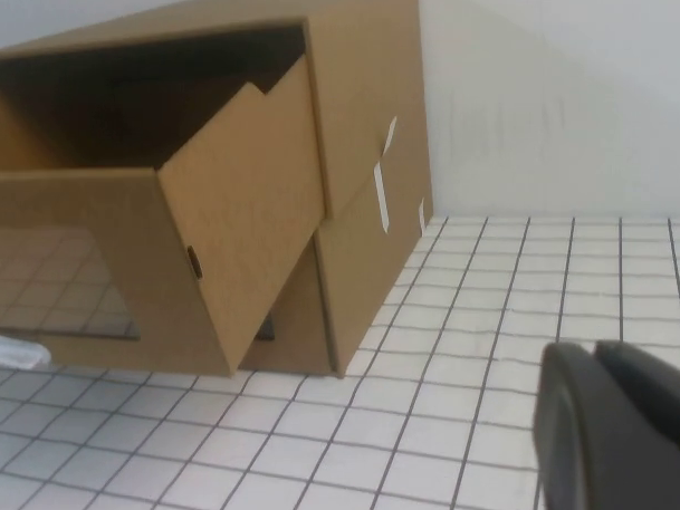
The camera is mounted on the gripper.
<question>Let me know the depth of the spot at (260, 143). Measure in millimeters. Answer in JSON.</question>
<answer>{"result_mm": 379}</answer>
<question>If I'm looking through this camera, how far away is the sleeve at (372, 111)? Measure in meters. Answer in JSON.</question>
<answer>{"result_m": 0.544}</answer>
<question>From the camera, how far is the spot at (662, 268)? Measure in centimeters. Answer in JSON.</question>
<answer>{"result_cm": 59.7}</answer>
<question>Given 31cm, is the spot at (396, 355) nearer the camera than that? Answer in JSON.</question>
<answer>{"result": false}</answer>
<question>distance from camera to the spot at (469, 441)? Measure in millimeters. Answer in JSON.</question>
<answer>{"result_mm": 435}</answer>
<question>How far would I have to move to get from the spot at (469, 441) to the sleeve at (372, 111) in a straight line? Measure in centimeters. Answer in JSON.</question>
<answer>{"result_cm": 26.6}</answer>
